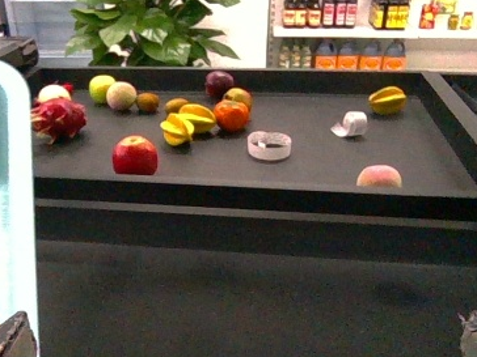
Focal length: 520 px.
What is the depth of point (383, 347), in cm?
66.0
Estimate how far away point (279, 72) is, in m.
1.50
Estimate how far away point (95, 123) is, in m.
1.35
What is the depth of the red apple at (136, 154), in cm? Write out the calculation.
Actual size ≈ 9.3 cm
Opposite edges: (112, 154), (157, 154)
Size in pixels = 157 − 112 = 45 px
Depth = focal length × actual size ÷ size in pixels = 520 × 9.3 ÷ 45 = 107.5 cm
